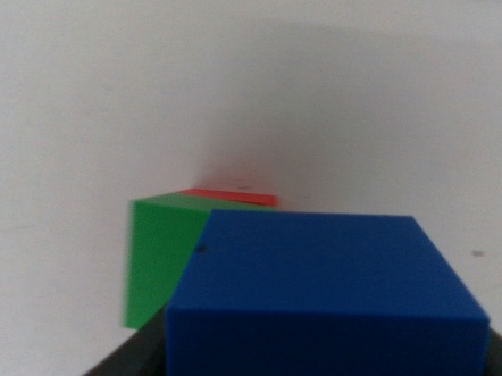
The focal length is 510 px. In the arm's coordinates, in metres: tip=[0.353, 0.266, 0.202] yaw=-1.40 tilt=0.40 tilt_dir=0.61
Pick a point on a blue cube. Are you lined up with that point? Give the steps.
Blue cube: at (325, 310)
Where the gripper would land: (310, 332)
Offset right in the picture ≈ 0.006 m
Offset up in the picture ≈ 0.012 m
Picture right, in the arm's axes = (cos(yaw), sin(yaw)) = (cos(-1.40), sin(-1.40)) = (0.170, -0.985)
Picture up, in the arm's axes = (-sin(yaw), cos(yaw)) = (0.985, 0.170)
Move = offset right · picture right + offset up · picture up = 0.006 · (0.170, -0.985) + 0.012 · (0.985, 0.170) = (0.013, -0.004) m
New position = tip + move = (0.353, 0.266) + (0.013, -0.004) = (0.366, 0.262) m
Distance to move = √(0.013² + (-0.004)²) = 0.014 m
Lined up (within 0.02 m)? 0.014 < 0.02, so yes
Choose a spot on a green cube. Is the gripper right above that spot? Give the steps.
Green cube: at (169, 217)
Where the gripper would land: (310, 332)
Offset right in the picture ≈ -0.054 m
Offset up in the picture ≈ 0.024 m
Picture right, in the arm's axes = (cos(yaw), sin(yaw)) = (cos(-1.40), sin(-1.40)) = (0.170, -0.985)
Picture up, in the arm's axes = (-sin(yaw), cos(yaw)) = (0.985, 0.170)
Move = offset right · picture right + offset up · picture up = -0.054 · (0.170, -0.985) + 0.024 · (0.985, 0.170) = (0.014, 0.057) m
New position = tip + move = (0.353, 0.266) + (0.014, 0.057) = (0.367, 0.323) m
Distance to move = √(0.014² + 0.057²) = 0.059 m
Lined up (within 0.02 m)? 0.059 ≥ 0.02, so no
